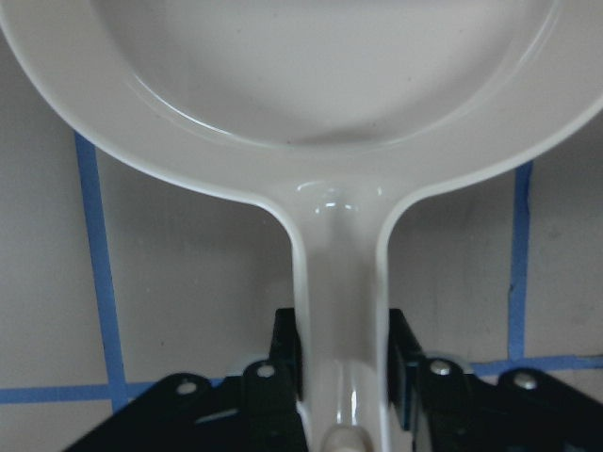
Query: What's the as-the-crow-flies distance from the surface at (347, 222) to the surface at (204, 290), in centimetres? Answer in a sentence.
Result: The distance of the surface at (347, 222) from the surface at (204, 290) is about 12.8 centimeters.
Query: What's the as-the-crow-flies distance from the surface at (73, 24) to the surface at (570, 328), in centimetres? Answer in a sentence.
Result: The distance of the surface at (73, 24) from the surface at (570, 328) is about 29.9 centimeters.
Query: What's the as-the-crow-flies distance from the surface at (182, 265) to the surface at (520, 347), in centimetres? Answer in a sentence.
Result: The distance of the surface at (182, 265) from the surface at (520, 347) is about 20.7 centimeters.
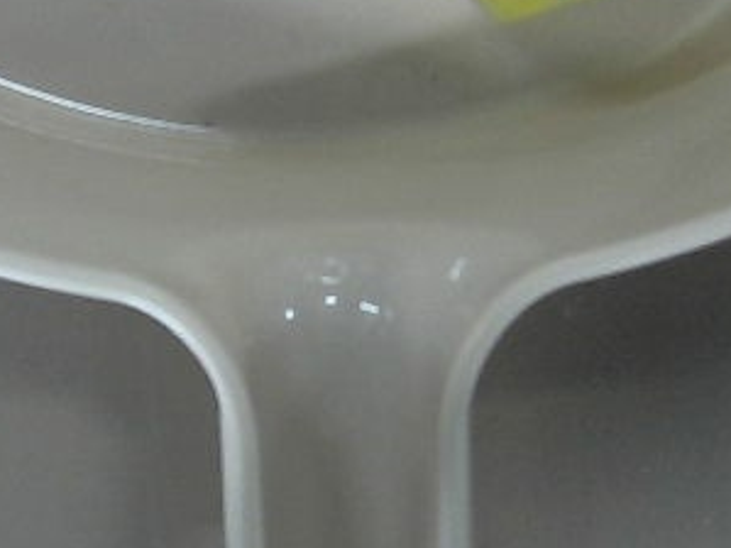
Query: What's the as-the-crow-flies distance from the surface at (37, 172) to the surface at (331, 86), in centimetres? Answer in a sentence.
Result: The distance of the surface at (37, 172) from the surface at (331, 86) is about 5.1 centimeters.
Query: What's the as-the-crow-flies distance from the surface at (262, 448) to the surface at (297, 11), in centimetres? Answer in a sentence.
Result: The distance of the surface at (262, 448) from the surface at (297, 11) is about 7.9 centimeters.
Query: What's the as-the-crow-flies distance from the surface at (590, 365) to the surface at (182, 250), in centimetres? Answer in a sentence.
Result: The distance of the surface at (590, 365) from the surface at (182, 250) is about 9.5 centimeters.
